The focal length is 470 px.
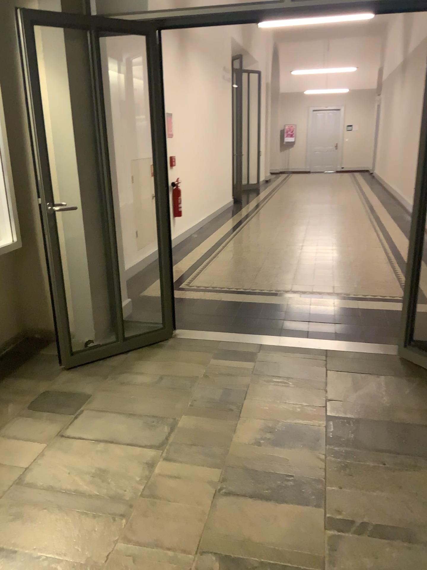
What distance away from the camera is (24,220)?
3334mm

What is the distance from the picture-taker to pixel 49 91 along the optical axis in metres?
2.66

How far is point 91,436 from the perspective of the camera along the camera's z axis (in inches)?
93.4

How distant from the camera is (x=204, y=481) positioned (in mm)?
2064

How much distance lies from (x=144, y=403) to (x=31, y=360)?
101 cm

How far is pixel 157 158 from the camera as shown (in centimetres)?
315

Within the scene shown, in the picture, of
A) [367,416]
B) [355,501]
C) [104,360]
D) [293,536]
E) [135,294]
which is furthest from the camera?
[135,294]

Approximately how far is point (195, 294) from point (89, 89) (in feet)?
6.61

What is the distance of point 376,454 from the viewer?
2.21m

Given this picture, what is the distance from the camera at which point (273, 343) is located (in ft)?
11.1

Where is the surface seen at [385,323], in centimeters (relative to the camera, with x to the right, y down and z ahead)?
(135, 34, 371)

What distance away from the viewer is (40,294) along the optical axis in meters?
3.53

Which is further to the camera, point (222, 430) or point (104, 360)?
point (104, 360)

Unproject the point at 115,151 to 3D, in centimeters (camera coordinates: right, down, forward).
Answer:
(-96, -126, 470)

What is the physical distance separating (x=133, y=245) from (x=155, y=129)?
1536 millimetres

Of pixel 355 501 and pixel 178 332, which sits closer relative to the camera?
pixel 355 501

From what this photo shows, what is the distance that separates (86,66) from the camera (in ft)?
10.1

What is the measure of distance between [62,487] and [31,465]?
24 cm

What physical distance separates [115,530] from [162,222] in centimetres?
198

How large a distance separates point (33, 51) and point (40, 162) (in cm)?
59

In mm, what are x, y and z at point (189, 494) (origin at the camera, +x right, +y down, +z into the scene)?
(-99, 903, 1989)

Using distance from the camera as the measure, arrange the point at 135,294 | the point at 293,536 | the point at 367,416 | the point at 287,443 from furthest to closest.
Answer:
the point at 135,294, the point at 367,416, the point at 287,443, the point at 293,536
